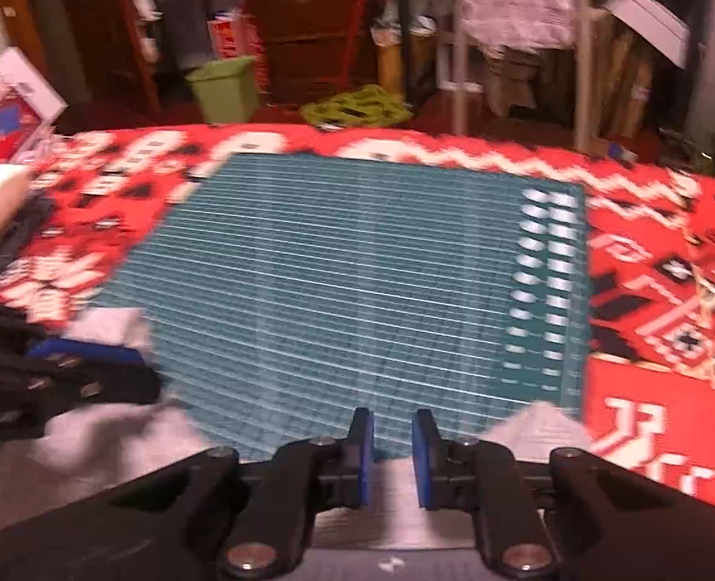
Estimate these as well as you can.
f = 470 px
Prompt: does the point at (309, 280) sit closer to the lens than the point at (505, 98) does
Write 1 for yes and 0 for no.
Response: 1

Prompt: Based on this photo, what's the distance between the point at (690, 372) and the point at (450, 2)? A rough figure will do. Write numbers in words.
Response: One hundred seventy-four centimetres

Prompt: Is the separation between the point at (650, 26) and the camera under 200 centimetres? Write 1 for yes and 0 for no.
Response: 1

